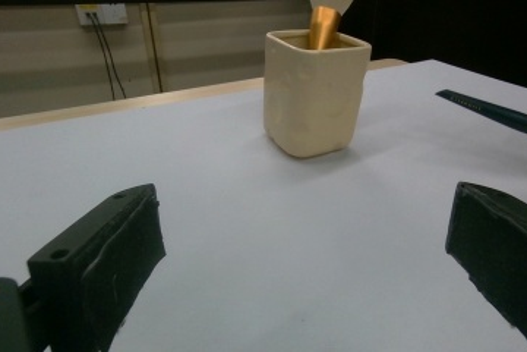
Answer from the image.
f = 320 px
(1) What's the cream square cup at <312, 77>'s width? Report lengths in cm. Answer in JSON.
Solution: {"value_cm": 9.5}
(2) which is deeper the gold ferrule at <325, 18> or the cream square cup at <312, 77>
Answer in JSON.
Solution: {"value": "gold ferrule"}
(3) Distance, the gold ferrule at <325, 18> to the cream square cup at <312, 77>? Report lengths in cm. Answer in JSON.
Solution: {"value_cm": 8.4}
